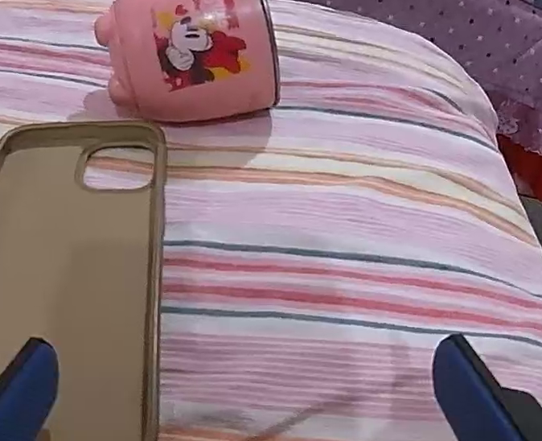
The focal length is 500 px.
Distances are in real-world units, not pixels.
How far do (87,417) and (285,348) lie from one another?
6.2 cm

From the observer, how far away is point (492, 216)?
21.0 cm

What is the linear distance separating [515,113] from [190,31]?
2.468ft

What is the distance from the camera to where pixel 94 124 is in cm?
20.6

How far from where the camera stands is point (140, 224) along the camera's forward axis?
0.175 metres

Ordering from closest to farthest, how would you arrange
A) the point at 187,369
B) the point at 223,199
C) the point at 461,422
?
the point at 461,422, the point at 187,369, the point at 223,199

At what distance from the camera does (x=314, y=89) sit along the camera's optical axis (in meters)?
0.256

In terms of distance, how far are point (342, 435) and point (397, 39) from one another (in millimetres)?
270

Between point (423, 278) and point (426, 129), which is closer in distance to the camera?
point (423, 278)

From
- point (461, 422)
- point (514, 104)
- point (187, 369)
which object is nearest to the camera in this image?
point (461, 422)

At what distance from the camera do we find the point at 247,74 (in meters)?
0.201

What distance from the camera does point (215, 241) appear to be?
174 millimetres

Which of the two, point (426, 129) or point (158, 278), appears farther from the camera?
point (426, 129)

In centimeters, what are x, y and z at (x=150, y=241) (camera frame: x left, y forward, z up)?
(4.1, 16.8, -0.8)

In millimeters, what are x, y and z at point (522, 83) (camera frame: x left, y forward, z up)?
(-425, 734, 224)

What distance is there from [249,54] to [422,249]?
4.07 inches

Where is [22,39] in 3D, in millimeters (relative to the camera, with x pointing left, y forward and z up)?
(150, 259, 109)

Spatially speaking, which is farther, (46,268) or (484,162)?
(484,162)

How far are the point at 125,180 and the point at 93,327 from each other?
7.0 cm

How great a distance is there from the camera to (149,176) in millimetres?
197

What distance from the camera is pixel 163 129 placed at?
220mm

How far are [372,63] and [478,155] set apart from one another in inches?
3.36

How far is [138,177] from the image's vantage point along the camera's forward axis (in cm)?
19.5
